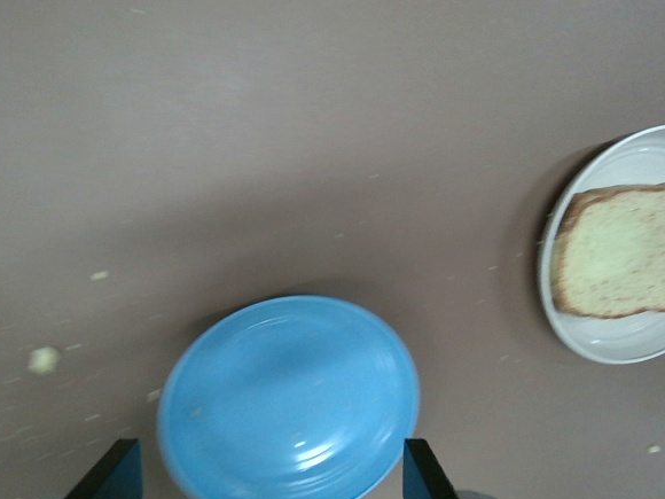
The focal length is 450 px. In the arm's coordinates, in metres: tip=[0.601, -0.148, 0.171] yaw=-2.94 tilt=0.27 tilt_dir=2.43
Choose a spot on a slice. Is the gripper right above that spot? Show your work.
Slice: at (610, 241)
Going straight down, the gripper lands at: (249, 304)
Error right in the picture ~ 0.296 m
Error up in the picture ~ 0.027 m
Picture right, in the arm's axes = (cos(yaw), sin(yaw)) = (cos(-2.94), sin(-2.94)) = (-0.980, -0.200)
Picture up, in the arm's axes = (-sin(yaw), cos(yaw)) = (0.200, -0.980)
Move = error right * picture right + error up * picture up = 0.296 * (-0.980, -0.200) + 0.027 * (0.200, -0.980) = (-0.285, -0.086) m
Goal = tip + move = (0.601, -0.148) + (-0.285, -0.086) = (0.316, -0.234) m
Length of the move = sqrt((-0.285)**2 + (-0.086)**2) = 0.298 m
Lined up (within 0.02 m)? 0.298 >= 0.02, so no
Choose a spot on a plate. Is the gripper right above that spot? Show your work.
Plate: at (291, 402)
Going straight down, the gripper lands at: (249, 304)
Error right in the picture ~ 0.030 m
Error up in the picture ~ -0.092 m
Picture right, in the arm's axes = (cos(yaw), sin(yaw)) = (cos(-2.94), sin(-2.94)) = (-0.980, -0.200)
Picture up, in the arm's axes = (-sin(yaw), cos(yaw)) = (0.200, -0.980)
Move = error right * picture right + error up * picture up = 0.030 * (-0.980, -0.200) + (-0.092) * (0.200, -0.980) = (-0.048, 0.084) m
Goal = tip + move = (0.601, -0.148) + (-0.048, 0.084) = (0.553, -0.064) m
Length of the move = sqrt((-0.048)**2 + 0.084**2) = 0.097 m
Lined up (within 0.02 m)? 0.097 >= 0.02, so no
